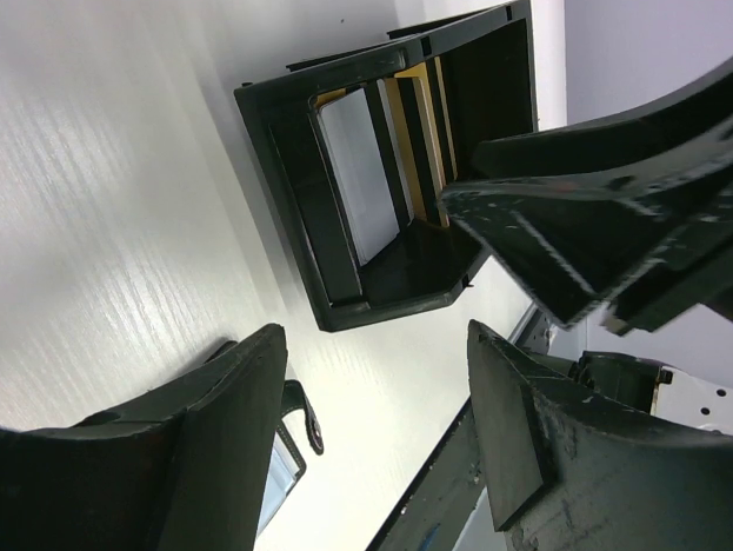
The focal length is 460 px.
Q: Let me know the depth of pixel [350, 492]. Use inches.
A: Depth: 12.4 in.
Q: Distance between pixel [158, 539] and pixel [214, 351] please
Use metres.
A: Around 0.149 m, point to point.
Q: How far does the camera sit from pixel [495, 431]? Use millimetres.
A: It's roughly 111 mm from the lens.
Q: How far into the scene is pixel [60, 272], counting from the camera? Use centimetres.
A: Close to 16.1 cm.
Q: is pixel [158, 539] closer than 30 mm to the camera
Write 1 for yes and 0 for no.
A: 0
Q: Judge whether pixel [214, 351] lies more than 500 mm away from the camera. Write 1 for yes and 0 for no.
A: 0
